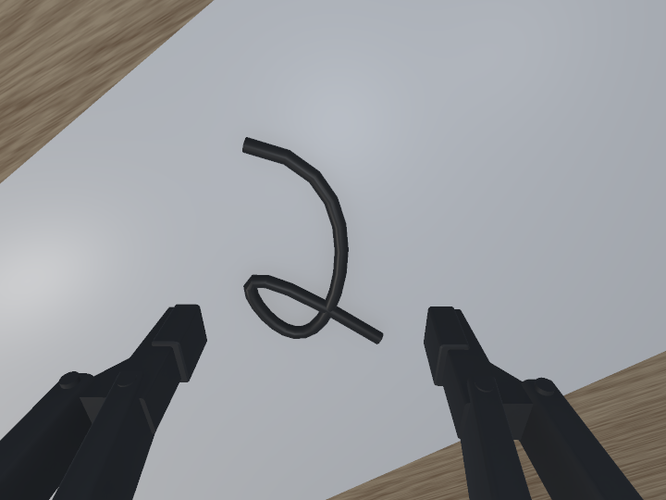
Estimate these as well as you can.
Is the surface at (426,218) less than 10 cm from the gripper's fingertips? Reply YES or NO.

YES

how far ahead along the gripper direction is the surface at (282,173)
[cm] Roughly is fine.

about 6 cm

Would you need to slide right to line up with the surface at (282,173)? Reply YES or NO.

NO

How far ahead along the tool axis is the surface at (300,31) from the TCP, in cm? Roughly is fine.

about 6 cm

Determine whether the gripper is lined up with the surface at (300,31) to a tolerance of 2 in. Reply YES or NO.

NO

